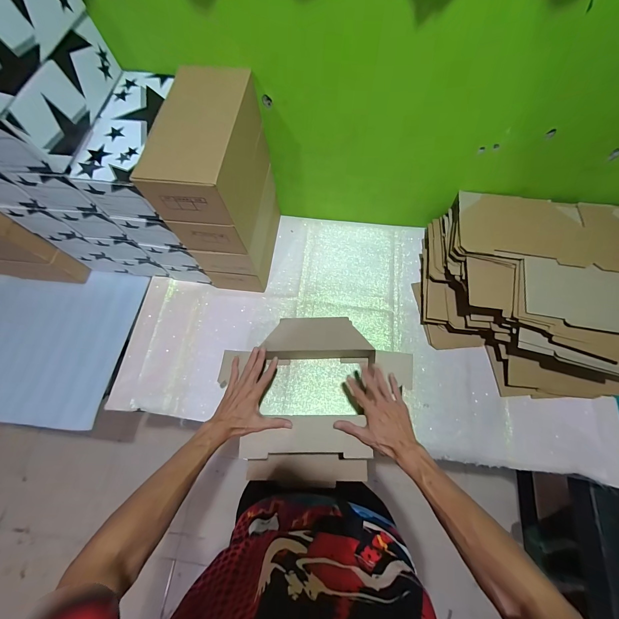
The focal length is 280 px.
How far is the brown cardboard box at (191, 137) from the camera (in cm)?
51.1
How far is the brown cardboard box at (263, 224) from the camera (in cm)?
69.8
